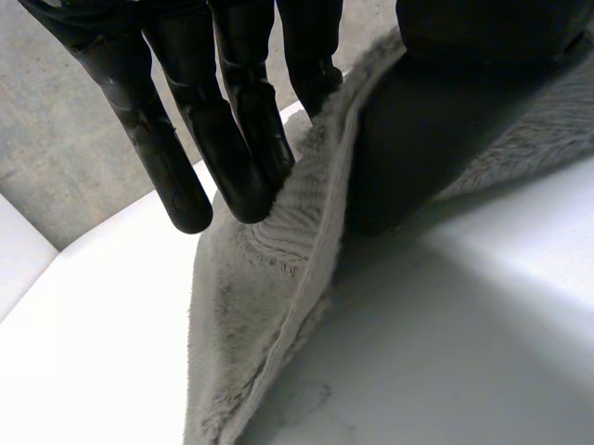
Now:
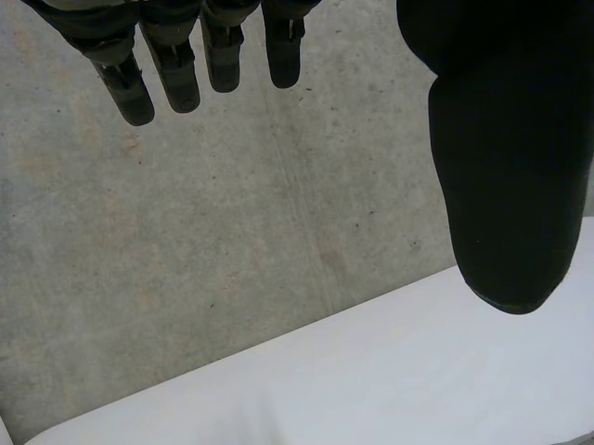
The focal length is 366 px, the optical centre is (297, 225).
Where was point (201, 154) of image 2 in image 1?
out of view
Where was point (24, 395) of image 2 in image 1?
[48, 206]
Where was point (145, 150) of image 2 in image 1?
out of view
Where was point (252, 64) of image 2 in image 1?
out of view
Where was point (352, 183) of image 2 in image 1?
out of view
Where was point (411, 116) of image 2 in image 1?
out of view
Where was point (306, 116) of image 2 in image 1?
out of view
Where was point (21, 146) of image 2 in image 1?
out of view
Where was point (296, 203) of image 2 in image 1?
out of view
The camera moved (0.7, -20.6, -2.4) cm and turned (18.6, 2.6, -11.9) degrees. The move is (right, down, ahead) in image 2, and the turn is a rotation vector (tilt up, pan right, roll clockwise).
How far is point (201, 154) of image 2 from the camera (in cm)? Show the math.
Match in image 1: out of view, so can't triangulate
Depth ≈ 63.0 cm
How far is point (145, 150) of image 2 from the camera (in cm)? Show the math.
Match in image 1: out of view, so can't triangulate
Depth ≈ 60.7 cm
